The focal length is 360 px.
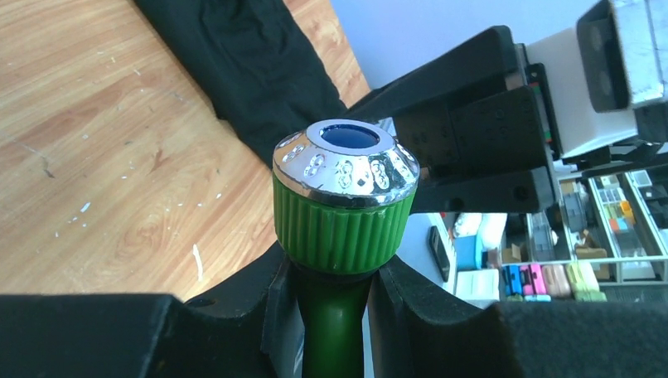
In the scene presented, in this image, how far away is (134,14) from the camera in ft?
1.061

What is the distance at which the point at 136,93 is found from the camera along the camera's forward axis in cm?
31.2

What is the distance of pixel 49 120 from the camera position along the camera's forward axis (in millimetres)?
252

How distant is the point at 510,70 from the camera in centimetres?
17.0

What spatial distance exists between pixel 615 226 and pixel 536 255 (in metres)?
0.899

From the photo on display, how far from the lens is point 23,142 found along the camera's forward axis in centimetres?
23.7

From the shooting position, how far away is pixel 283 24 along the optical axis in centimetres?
46.7

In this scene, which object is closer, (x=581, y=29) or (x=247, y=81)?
(x=581, y=29)

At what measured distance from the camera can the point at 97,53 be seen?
0.949 feet

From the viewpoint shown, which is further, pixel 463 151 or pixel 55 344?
pixel 463 151

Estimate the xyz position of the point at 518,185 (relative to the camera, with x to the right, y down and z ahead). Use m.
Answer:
(0.089, -0.002, 0.172)

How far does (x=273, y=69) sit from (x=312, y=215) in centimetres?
39.2

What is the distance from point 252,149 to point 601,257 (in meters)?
4.683

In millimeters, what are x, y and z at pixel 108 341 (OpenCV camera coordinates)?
(-20, 14, 32)

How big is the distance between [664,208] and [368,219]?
5190 mm

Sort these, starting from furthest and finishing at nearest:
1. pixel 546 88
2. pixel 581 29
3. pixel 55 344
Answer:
pixel 546 88, pixel 581 29, pixel 55 344

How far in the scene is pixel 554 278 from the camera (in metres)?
3.870

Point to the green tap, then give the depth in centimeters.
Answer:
(342, 230), 8.6 centimeters
